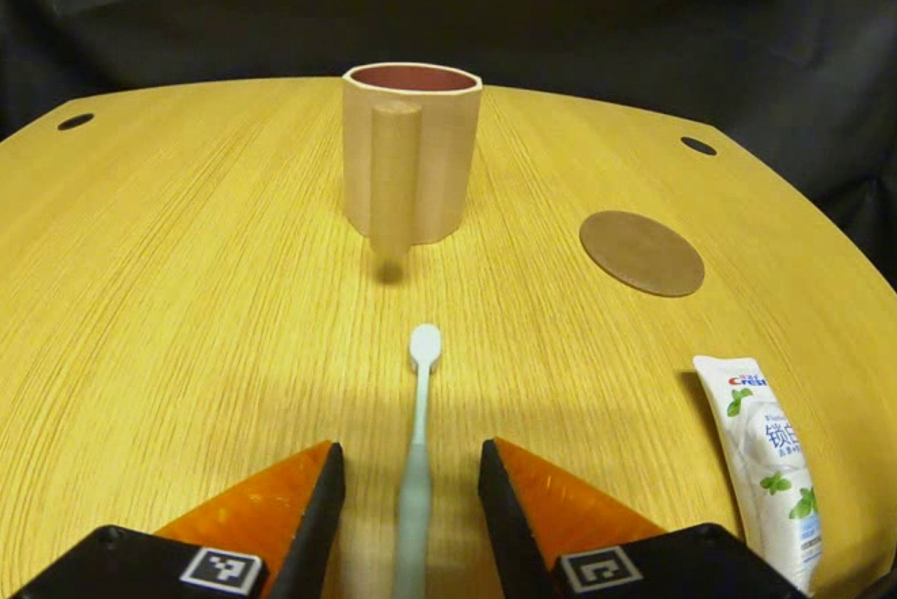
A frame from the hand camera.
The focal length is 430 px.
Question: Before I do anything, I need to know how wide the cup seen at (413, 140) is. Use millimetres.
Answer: 67

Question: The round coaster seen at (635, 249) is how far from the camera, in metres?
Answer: 0.254

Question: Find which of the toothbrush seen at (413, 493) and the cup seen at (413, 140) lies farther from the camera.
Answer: cup

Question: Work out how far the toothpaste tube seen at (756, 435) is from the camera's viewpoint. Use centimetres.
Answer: 12.8

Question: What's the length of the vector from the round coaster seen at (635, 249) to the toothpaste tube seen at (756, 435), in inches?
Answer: 6.2

